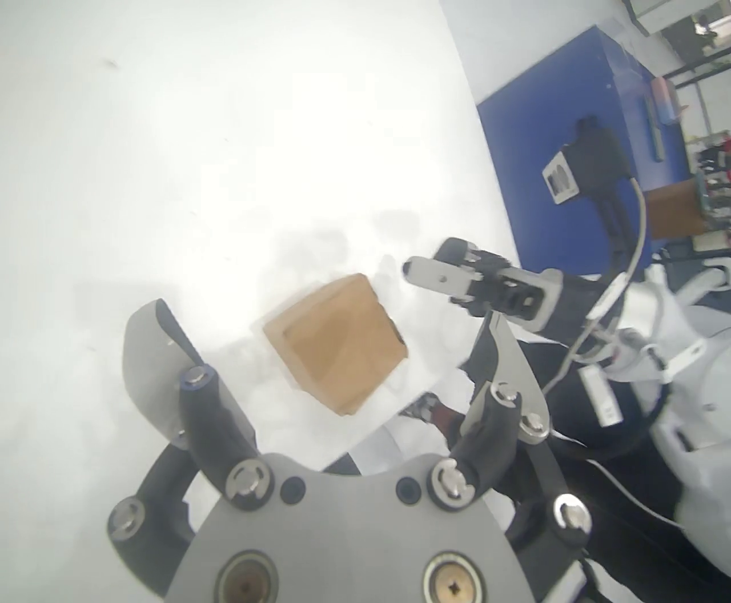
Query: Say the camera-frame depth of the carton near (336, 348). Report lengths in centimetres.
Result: About 19.8 cm.
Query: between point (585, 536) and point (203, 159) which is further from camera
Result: point (203, 159)
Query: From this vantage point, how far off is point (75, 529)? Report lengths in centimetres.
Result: The camera is 17.8 cm from point (75, 529).
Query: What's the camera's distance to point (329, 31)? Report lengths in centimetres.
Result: Point (329, 31) sits about 30.3 cm away.
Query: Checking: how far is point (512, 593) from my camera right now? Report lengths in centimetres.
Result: Looks like 4.4 cm.
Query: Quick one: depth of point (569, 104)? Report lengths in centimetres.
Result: Depth: 43.1 cm.
